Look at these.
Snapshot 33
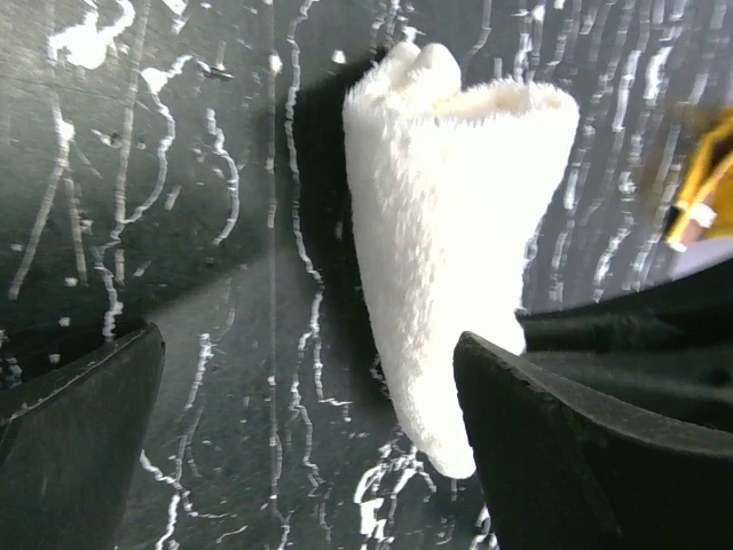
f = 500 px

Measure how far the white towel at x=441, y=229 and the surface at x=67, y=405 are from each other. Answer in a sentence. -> It comes to 107 mm.
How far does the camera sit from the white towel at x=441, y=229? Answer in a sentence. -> It's 150 mm away.
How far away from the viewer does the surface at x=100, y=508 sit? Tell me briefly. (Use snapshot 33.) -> Estimated at 104 mm.
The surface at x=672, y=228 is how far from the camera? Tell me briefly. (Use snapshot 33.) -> Close to 554 mm.
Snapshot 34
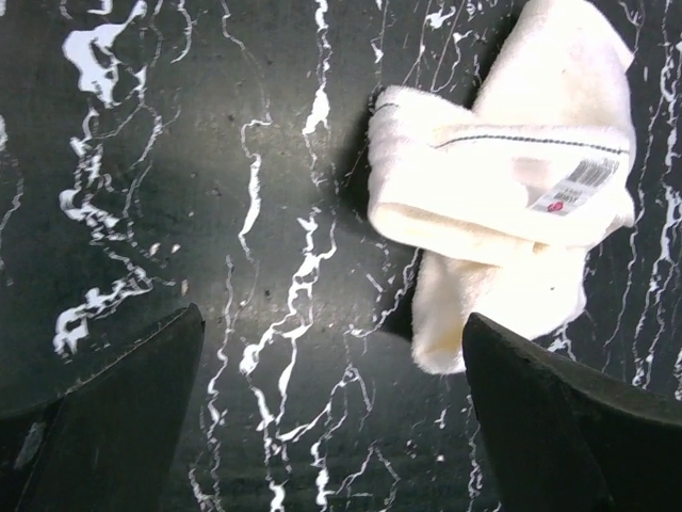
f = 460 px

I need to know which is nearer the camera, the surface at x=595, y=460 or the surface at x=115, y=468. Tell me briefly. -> The surface at x=595, y=460, it seems.
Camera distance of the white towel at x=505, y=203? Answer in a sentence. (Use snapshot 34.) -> Its depth is about 258 mm.
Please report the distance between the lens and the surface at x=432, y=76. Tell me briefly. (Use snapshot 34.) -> Looks like 302 mm.
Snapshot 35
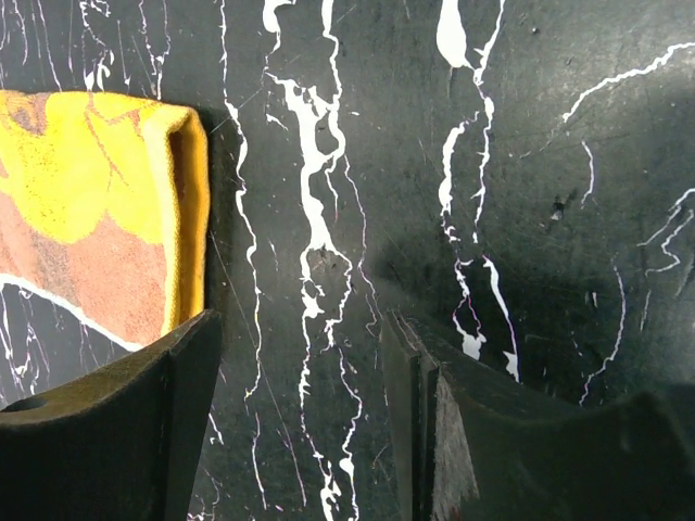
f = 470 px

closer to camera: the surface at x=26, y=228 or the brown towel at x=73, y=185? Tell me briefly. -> The brown towel at x=73, y=185, I think.
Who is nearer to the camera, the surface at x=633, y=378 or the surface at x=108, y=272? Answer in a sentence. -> It's the surface at x=633, y=378.
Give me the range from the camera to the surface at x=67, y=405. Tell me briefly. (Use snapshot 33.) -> 89 mm or so.
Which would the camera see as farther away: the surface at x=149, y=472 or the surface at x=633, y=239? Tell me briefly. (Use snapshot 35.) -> Looks like the surface at x=633, y=239.
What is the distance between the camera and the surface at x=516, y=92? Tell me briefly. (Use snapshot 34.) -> About 305 mm from the camera.
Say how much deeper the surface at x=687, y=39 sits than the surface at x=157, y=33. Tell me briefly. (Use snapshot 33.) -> Approximately 295 mm.
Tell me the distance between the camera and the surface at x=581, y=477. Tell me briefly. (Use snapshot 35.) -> Roughly 45 mm from the viewpoint.
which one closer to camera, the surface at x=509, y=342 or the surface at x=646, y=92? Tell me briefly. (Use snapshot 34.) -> Looks like the surface at x=509, y=342.
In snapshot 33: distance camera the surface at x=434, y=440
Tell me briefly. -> Estimated at 206 mm.
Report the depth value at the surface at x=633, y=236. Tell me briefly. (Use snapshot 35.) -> Maybe 123 mm.
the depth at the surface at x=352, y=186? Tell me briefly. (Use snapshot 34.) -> 299 mm or so.
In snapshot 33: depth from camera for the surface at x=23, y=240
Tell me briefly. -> 111 mm.
